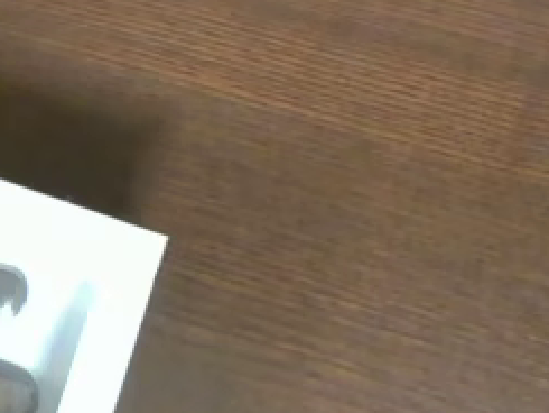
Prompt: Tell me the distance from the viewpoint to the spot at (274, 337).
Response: 11.3 inches

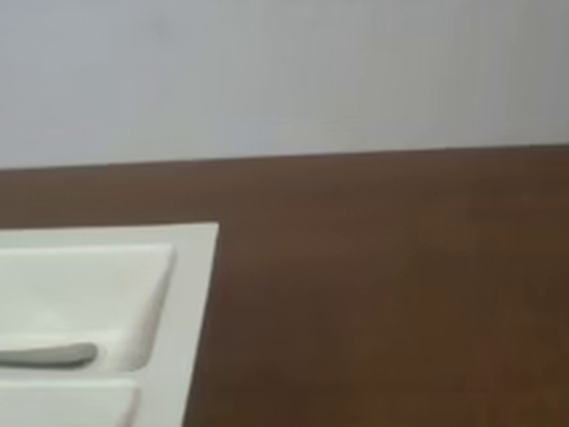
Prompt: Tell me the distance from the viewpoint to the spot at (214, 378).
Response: 15.5 inches

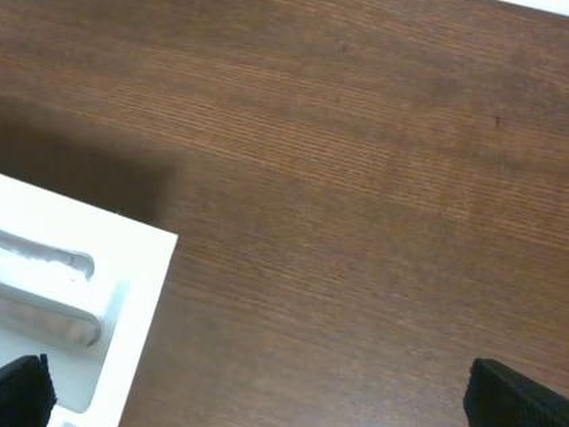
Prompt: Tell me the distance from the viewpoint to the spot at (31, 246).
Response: 11.3 inches

